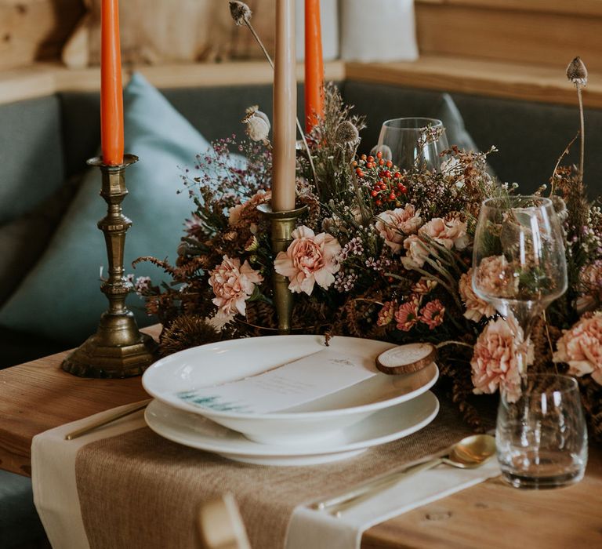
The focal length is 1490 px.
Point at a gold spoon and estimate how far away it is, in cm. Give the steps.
Location: (451, 456)
Edges: (314, 508), (495, 441)
Apparent size = √((495 - 314)² + (508 - 441)²) = 193 px
Actual size ≈ 15.5 cm
Distance = focal length × actual size / apparent size = 1490 × 15.5 / 193 = 119.7 cm
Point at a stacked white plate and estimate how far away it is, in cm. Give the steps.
Location: (291, 425)
Edges: (154, 399), (436, 406)
Apparent size = √((436 - 154)² + (406 - 399)²) = 282 px
Actual size ≈ 23.6 cm
Distance = focal length × actual size / apparent size = 1490 × 23.6 / 282 = 124.7 cm
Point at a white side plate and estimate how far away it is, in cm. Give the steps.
Location: (292, 455)
Edges: (158, 434), (436, 415)
Apparent size = √((436 - 158)² + (434 - 415)²) = 279 px
Actual size ≈ 22.8 cm
Distance = focal length × actual size / apparent size = 1490 × 22.8 / 279 = 121.8 cm
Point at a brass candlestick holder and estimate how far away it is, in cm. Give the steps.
Location: (117, 319)
Edges: (113, 376), (125, 154)
Apparent size = √((125 - 113)² + (376 - 154)²) = 222 px
Actual size ≈ 21.8 cm
Distance = focal length × actual size / apparent size = 1490 × 21.8 / 222 = 146.3 cm
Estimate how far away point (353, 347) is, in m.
1.351
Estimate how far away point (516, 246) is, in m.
1.168
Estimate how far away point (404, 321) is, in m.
1.307
